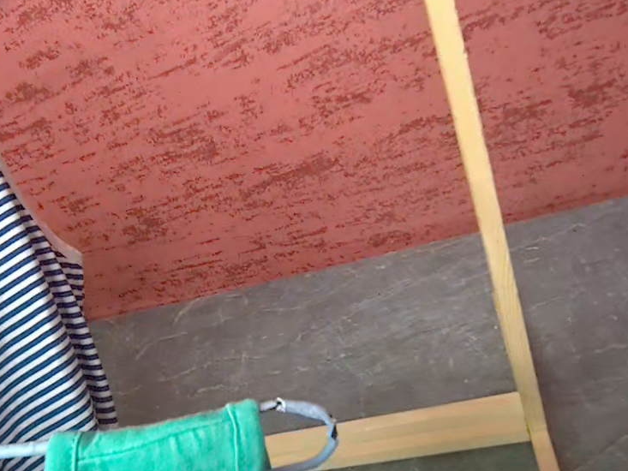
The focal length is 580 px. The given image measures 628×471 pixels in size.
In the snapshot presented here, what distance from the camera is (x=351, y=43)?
0.58 metres

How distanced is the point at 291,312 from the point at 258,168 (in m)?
0.16

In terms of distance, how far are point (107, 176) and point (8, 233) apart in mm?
273

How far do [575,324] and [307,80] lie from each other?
32.7 centimetres

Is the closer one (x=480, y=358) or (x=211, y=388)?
(x=480, y=358)

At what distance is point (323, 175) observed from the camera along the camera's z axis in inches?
26.09

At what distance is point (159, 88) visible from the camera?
2.052 feet

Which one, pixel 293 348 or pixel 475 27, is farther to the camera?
pixel 293 348

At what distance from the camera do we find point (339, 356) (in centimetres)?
59.9

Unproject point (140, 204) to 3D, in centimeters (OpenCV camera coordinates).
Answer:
(-22.7, -3.7, 72.2)

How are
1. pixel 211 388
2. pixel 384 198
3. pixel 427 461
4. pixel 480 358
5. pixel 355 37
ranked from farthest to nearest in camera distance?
pixel 384 198 > pixel 211 388 > pixel 355 37 > pixel 480 358 > pixel 427 461

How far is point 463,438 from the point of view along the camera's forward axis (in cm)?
45.8

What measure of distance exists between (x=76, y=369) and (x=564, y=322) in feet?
1.39

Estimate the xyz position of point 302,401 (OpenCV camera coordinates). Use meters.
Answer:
(-0.015, 0.155, 0.568)

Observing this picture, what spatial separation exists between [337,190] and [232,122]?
0.458ft

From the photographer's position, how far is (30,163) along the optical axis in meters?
0.71

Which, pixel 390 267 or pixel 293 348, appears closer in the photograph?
pixel 293 348

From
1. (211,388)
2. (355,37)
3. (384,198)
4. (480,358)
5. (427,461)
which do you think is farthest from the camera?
(384,198)

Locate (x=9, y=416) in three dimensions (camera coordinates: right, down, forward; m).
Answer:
(-0.257, 0.143, 0.449)

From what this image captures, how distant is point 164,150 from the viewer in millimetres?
672

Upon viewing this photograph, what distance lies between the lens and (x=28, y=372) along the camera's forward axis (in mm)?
453

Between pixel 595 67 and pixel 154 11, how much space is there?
1.368 feet

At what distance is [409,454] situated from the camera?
470 mm
